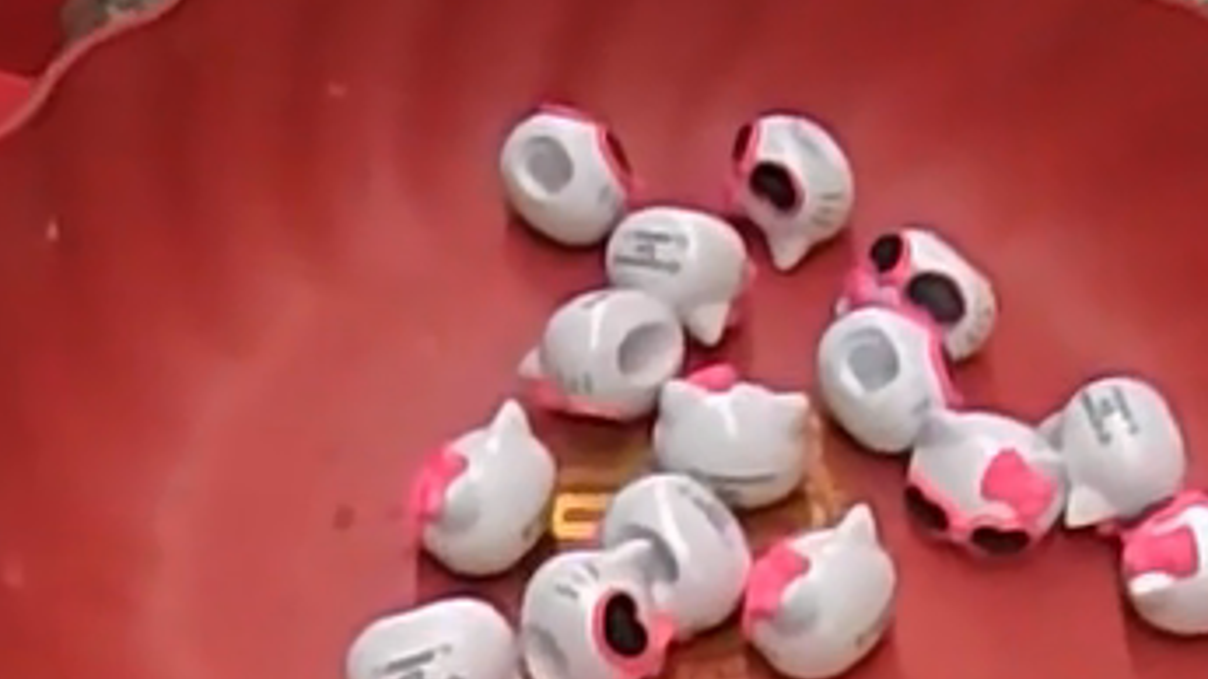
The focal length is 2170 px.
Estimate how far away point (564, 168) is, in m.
0.391
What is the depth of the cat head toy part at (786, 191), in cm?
40.2
